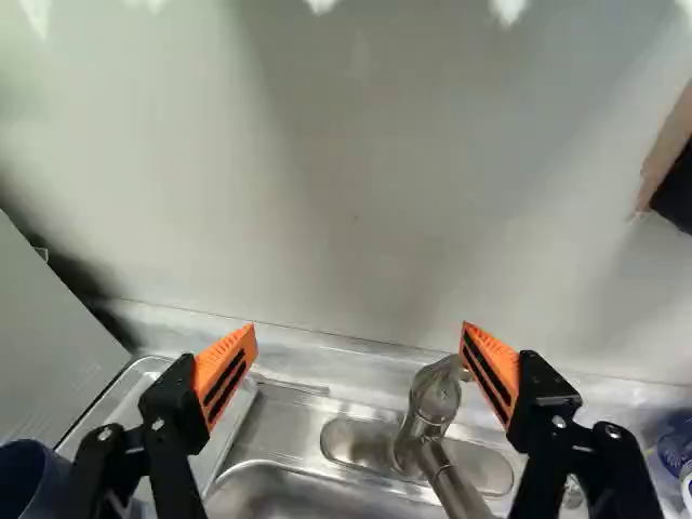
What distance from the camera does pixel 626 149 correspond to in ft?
0.62

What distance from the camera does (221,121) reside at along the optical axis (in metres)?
0.23

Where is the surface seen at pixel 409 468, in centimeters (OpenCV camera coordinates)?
(6.8, 25.7, 33.1)

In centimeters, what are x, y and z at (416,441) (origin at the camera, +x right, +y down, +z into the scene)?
(6.4, 18.3, 27.4)

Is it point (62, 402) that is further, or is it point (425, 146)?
point (62, 402)

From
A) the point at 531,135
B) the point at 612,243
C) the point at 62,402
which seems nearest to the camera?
the point at 531,135

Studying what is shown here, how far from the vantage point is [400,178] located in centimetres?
23.6

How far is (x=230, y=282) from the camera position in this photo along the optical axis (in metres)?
0.37

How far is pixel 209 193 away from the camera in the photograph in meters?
0.28

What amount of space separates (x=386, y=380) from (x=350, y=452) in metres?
0.11

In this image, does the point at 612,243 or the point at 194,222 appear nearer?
the point at 612,243

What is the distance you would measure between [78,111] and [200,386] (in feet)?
1.08

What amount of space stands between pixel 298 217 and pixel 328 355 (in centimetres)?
22.1

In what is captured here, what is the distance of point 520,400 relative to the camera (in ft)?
0.37

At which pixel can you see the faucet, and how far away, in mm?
(435, 399), 243 mm

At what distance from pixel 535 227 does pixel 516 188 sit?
0.151ft

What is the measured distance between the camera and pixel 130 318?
0.44 m

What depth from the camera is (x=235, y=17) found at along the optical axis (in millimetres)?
185
